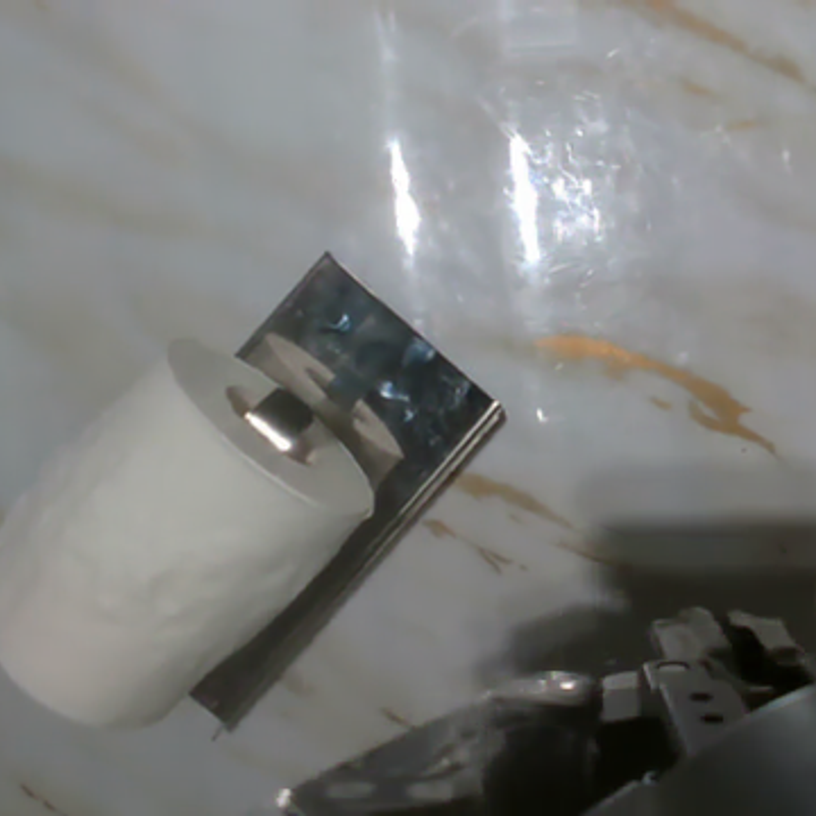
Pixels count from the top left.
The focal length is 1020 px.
A grasp on the roll near [173, 531] requires a jaw opening of about 0.111 m.
